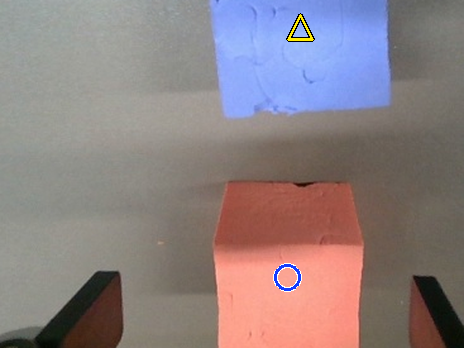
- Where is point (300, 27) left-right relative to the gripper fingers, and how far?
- 0.4 in to the right
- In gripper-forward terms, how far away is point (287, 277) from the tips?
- 1.4 in
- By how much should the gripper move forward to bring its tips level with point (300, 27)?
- 0.6 in
